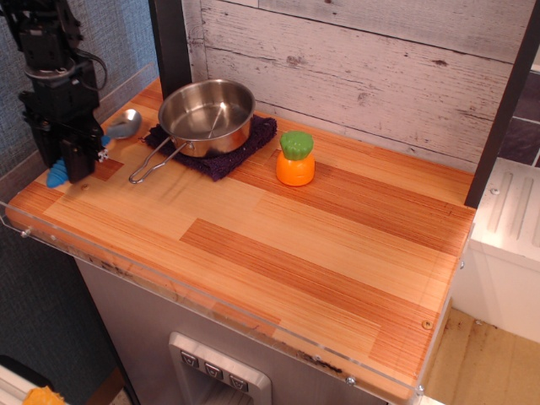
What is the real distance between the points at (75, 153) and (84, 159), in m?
0.03
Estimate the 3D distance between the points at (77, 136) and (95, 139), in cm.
2.1
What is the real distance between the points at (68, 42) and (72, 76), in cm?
3.3
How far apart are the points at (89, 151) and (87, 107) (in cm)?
4.3
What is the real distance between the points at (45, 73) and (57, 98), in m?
0.02
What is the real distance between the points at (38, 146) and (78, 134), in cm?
5.7
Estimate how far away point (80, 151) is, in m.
0.46
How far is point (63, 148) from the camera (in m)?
0.46
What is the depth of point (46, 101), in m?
0.44
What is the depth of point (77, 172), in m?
0.47
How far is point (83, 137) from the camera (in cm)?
45.7
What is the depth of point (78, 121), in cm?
45.2
